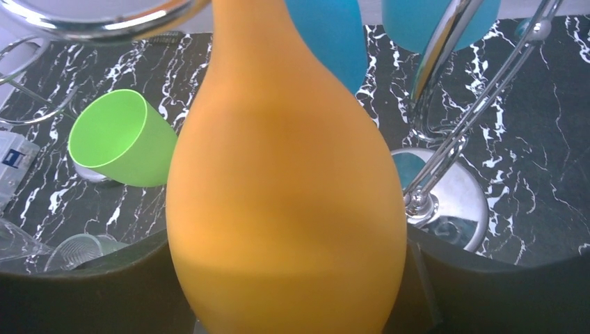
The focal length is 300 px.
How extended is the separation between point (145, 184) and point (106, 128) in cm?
6.7

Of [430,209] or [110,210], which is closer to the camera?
[430,209]

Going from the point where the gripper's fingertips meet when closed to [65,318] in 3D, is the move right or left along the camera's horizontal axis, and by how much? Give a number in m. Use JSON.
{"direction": "left", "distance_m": 0.026}

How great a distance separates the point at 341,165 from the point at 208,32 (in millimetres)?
579

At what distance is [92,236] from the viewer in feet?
0.962

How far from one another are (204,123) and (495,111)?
0.407 metres

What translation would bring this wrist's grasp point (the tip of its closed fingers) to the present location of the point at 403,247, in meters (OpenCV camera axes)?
(0.035, 0.002, -0.074)

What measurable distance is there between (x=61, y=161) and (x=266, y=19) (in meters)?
0.590

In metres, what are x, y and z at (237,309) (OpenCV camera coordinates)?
(-0.013, 0.031, 0.067)

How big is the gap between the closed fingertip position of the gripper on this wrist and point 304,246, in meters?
0.086

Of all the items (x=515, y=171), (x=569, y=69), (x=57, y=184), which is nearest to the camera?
(x=515, y=171)

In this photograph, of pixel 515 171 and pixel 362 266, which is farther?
pixel 515 171

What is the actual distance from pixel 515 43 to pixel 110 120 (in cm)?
50.7

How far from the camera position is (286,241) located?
0.208ft

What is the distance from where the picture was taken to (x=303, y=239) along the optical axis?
0.208 ft

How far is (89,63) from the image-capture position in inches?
23.78

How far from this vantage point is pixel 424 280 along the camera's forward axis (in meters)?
0.061

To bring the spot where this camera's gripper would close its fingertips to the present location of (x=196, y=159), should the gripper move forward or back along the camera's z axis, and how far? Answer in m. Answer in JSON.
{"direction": "back", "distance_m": 0.081}

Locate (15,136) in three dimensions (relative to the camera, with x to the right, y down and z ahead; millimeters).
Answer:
(-464, -57, 495)

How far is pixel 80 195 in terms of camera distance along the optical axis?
0.468 meters

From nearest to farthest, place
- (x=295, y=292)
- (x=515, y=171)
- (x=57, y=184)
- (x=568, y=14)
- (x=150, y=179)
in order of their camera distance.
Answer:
(x=295, y=292) < (x=150, y=179) < (x=515, y=171) < (x=568, y=14) < (x=57, y=184)

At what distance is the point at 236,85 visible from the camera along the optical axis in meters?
0.067

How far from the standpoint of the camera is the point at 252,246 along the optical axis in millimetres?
64

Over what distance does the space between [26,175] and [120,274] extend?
0.622 m

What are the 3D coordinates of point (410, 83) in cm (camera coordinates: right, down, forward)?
(15.9, -11.9, 41.4)

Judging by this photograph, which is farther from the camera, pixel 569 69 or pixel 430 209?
pixel 569 69

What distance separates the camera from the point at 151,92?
525 mm
